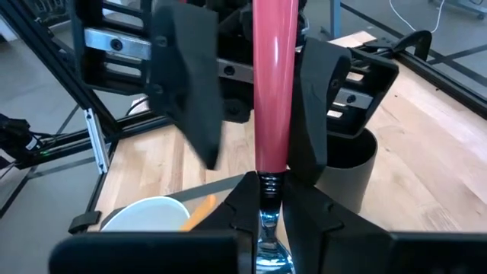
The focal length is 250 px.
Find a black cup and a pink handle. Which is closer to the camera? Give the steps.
Black cup: pixel (342, 183), depth: about 27.6 cm
Pink handle: pixel (275, 12), depth: about 8.7 cm
Depths: 8.7 < 27.6
Answer: pink handle
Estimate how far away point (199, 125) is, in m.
0.09
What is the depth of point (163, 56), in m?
0.12
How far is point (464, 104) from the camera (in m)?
0.44
